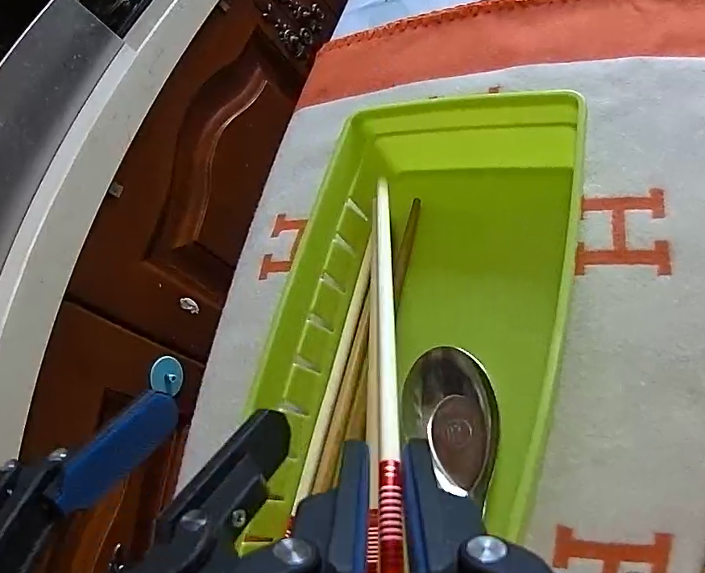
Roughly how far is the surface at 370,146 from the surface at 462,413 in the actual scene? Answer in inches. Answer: 5.7 inches
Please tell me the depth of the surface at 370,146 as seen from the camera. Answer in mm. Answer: 252 millimetres
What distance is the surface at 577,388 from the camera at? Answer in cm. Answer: 17.8 centimetres
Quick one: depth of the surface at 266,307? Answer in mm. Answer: 276 millimetres
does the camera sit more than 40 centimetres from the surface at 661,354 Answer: no
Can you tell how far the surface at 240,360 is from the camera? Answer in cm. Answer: 27.0 centimetres
